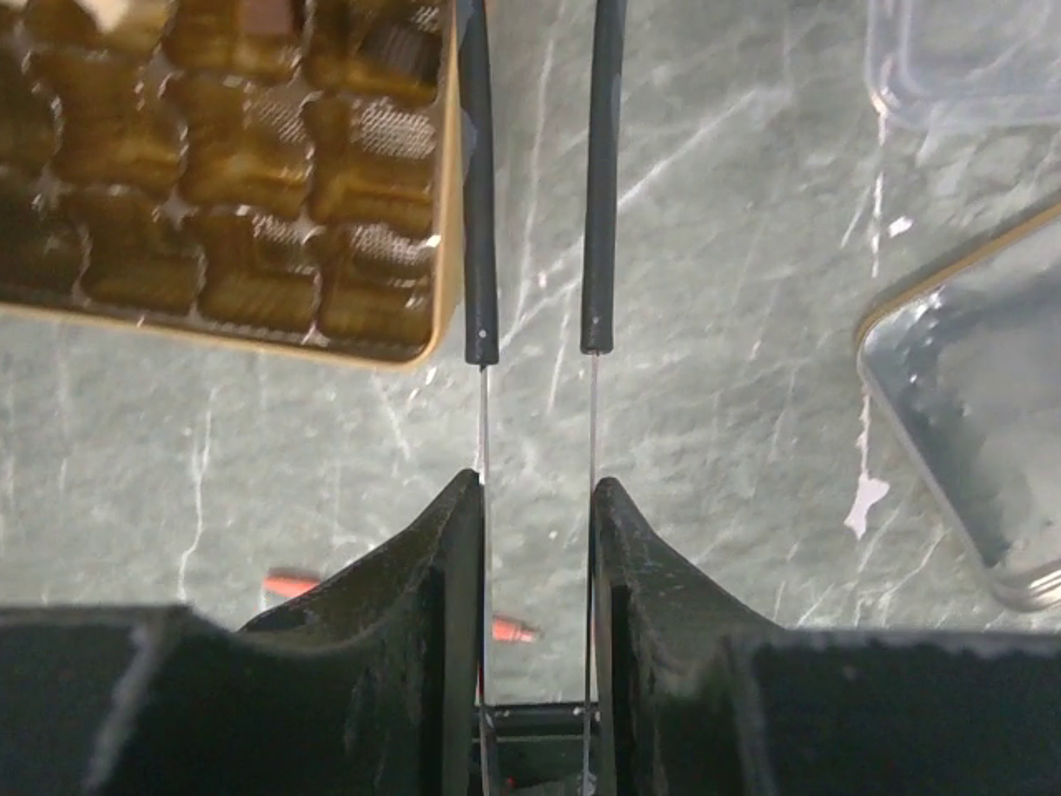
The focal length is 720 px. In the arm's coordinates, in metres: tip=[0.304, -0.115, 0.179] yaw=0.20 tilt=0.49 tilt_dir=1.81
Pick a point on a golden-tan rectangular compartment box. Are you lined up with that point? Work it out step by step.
Golden-tan rectangular compartment box: at (181, 156)
Spot straight below the gripper: (569, 289)
Error right in the image ≈ -0.128 m
Error up in the image ≈ 0.057 m
Image right, in the arm's axes = (cos(yaw), sin(yaw)) = (cos(0.20), sin(0.20)) = (0.980, 0.199)
Image up, in the arm's axes = (-sin(yaw), cos(yaw)) = (-0.199, 0.980)
Move = error right × image right + error up × image up = -0.128 × (0.980, 0.199) + 0.057 × (-0.199, 0.980) = (-0.137, 0.030) m
Goal = tip + move = (0.304, -0.115) + (-0.137, 0.030) = (0.167, -0.085) m
Length of the move = √((-0.137)² + 0.030²) = 0.140 m
Lined up (within 0.02 m)? 0.140 ≥ 0.02, so no
